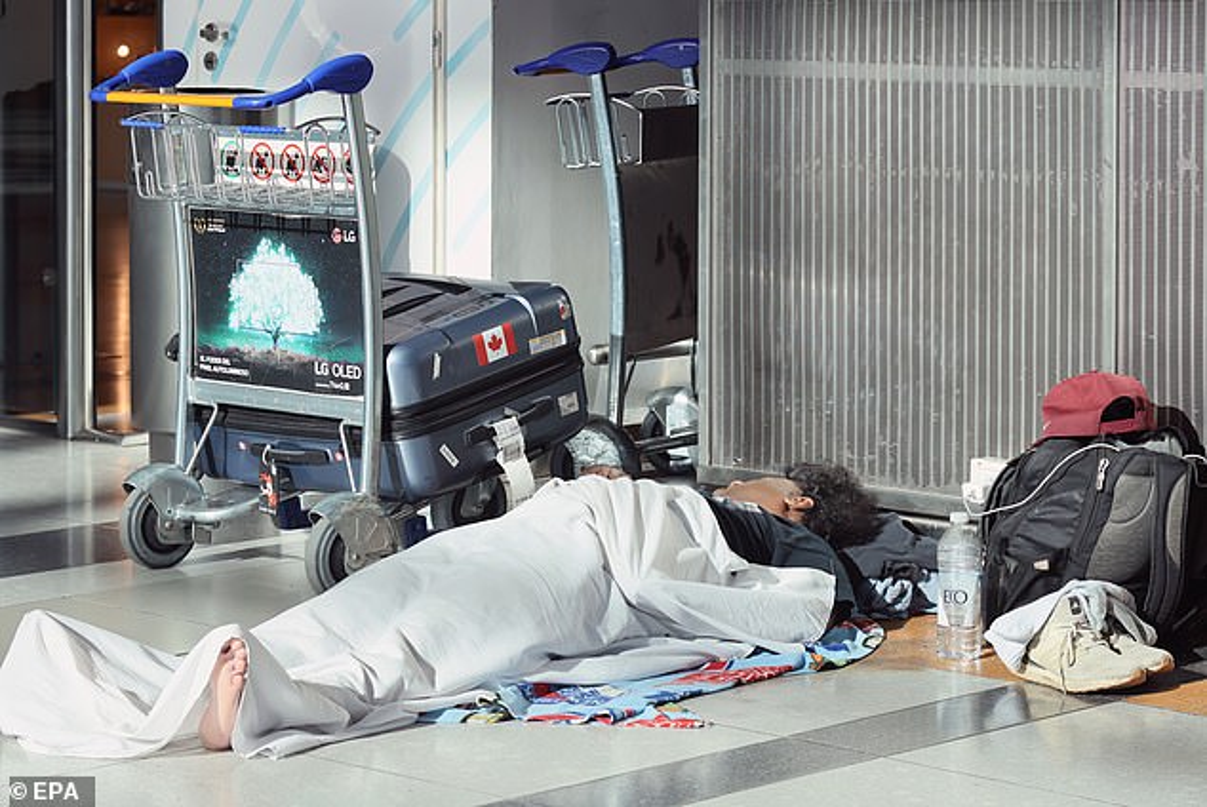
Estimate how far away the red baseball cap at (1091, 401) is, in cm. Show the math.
Endpoints: (1041, 405), (1153, 404)
True size ≈ 25.0 cm
Size in pixels = sqrt((1153 - 1041)^2 + (405 - 404)^2) = 112 px
Focal length ≈ 2340 px
Depth = focal length * true size / size in pixels = 2340 * 25.0 / 112 = 522.3 cm
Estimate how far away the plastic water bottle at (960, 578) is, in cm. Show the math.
Endpoints: (960, 511), (960, 661)
True size ≈ 31.9 cm
Size in pixels = 661 - 511 = 150 px
Depth = focal length * true size / size in pixels = 2340 * 31.9 / 150 = 497.6 cm
